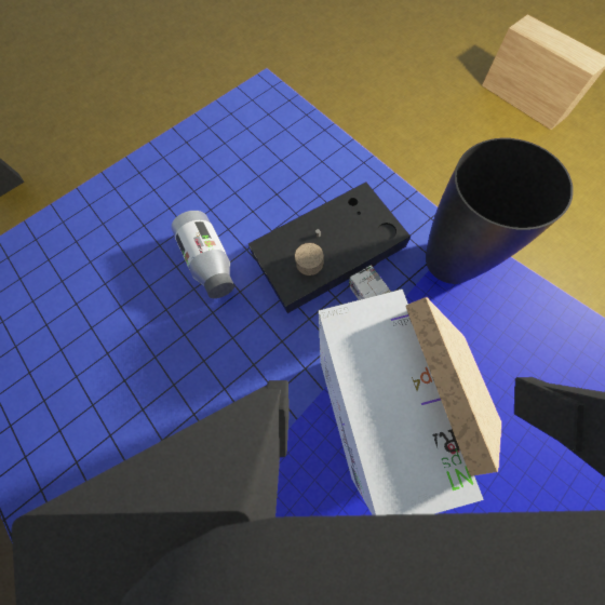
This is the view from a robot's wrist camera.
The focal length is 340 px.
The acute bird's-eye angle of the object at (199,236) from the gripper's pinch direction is 63°.
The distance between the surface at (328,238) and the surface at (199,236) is 14 cm.
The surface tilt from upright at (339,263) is 90°.
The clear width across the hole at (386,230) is 2 cm.
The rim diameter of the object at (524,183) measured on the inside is 8 cm.
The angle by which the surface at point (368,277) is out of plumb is 90°.
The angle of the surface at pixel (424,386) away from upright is 90°.
